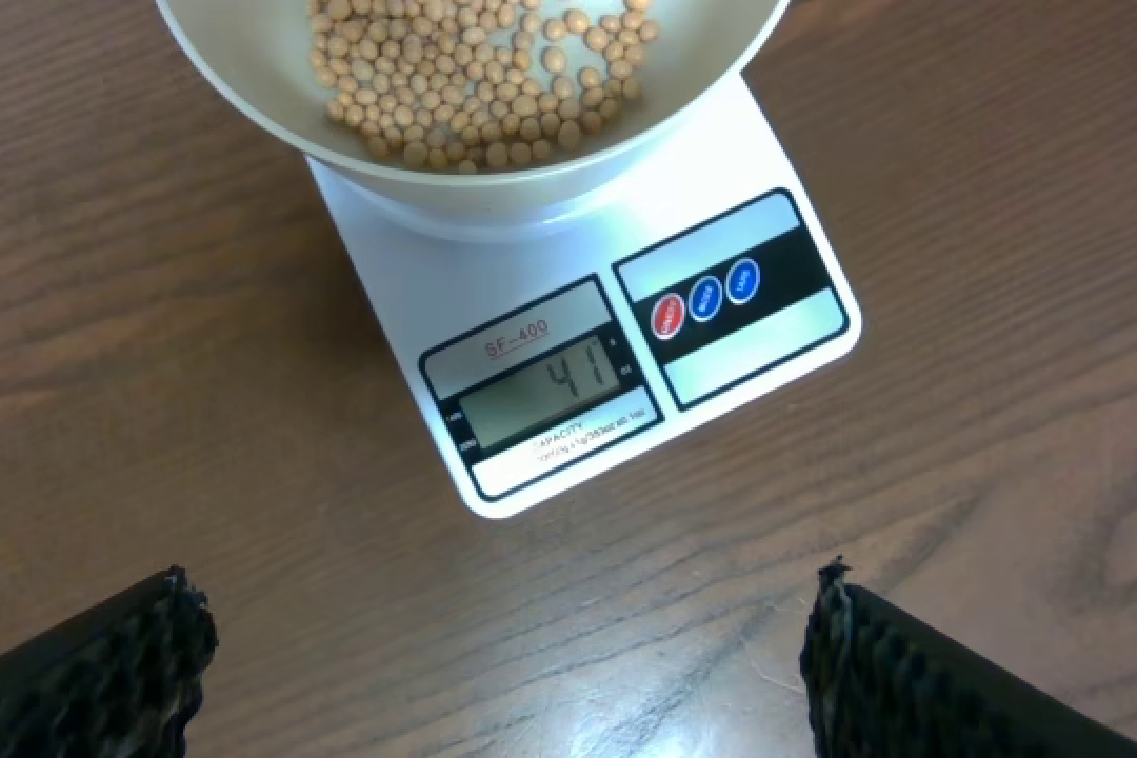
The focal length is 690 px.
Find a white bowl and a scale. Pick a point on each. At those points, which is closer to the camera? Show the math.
White bowl: at (243, 38), depth ≈ 19.5 cm
Scale: at (599, 318), depth ≈ 23.3 cm
Compare the depths: 19.5 < 23.3
Closer to the camera: white bowl
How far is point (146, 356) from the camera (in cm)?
25.4
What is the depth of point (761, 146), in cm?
23.7
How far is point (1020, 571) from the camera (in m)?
0.24
